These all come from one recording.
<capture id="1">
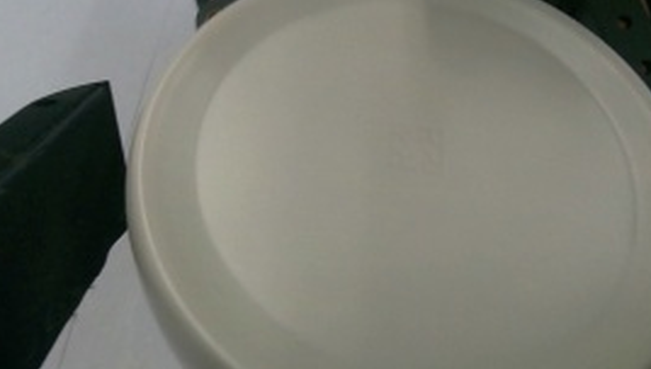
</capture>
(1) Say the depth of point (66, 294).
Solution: 7.9 centimeters.
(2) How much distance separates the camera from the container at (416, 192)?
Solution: 7.8 centimeters.
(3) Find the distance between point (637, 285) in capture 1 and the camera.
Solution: 6.9 centimeters.
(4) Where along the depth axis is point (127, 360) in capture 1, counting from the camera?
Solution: 19.2 centimeters.
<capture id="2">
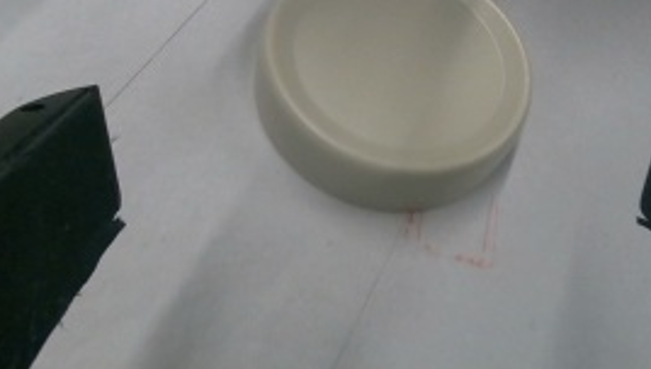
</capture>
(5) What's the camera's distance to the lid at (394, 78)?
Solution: 15.0 centimeters.
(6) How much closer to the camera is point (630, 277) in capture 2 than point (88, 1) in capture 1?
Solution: 13.0 centimeters.
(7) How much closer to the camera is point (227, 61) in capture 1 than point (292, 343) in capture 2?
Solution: 4.8 centimeters.
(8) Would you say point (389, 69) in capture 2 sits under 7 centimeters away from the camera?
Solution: No.
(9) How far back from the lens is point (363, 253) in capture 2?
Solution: 14.4 centimeters.
